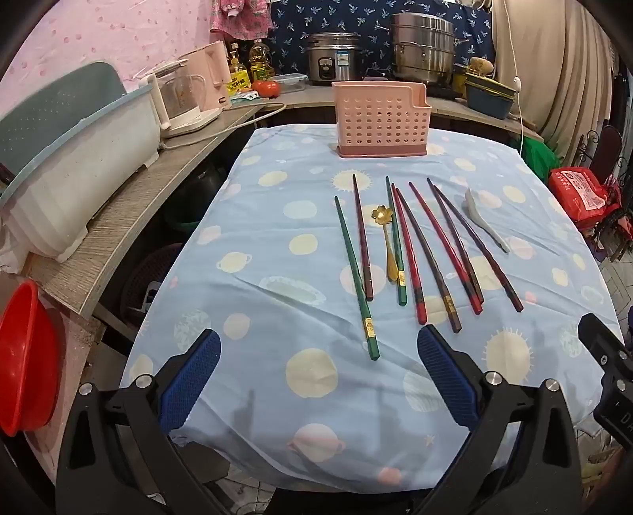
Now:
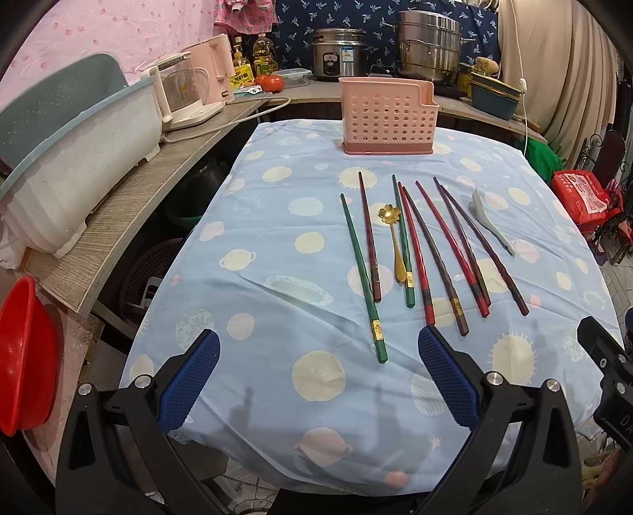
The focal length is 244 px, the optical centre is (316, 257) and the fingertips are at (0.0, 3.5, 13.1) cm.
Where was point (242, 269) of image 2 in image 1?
[238, 271]
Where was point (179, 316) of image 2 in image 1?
[177, 317]
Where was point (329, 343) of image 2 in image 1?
[322, 341]
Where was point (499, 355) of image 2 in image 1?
[493, 352]
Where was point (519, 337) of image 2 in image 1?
[513, 334]
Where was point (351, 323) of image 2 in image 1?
[344, 322]
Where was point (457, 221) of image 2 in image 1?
[450, 220]
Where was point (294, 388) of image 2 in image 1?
[288, 386]
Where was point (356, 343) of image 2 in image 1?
[348, 341]
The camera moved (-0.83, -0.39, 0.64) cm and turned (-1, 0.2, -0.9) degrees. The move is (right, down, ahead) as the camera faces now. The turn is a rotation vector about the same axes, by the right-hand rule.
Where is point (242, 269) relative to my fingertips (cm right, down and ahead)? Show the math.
Match in image 1: (238, 271)
Lens distortion: small
Corrected for the turn = (238, 271) rotated by (1, -0.2, 0.9) degrees = (237, 266)
Parallax in x = 237 - 242 = -5 px, too small to triangulate
Depth by eye: about 27.4 cm
Right of the camera: about -8.6 cm
Down from the camera: about 1.5 cm
From the fingertips = (right, down, depth) - fingertips = (-8.6, 1.5, 27.4) - (0.0, 3.5, 13.1) = (-8.6, -2.0, 14.3) cm
Between the fingers? no
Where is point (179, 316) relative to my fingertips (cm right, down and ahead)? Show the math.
Match in image 1: (177, 317)
Lens distortion: too large to triangulate
Depth by eye: about 23.9 cm
Right of the camera: about -15.7 cm
Down from the camera: about 6.8 cm
From the fingertips = (right, down, depth) - fingertips = (-15.7, 6.8, 23.9) - (0.0, 3.5, 13.1) = (-15.7, 3.3, 10.8) cm
Between the fingers? no
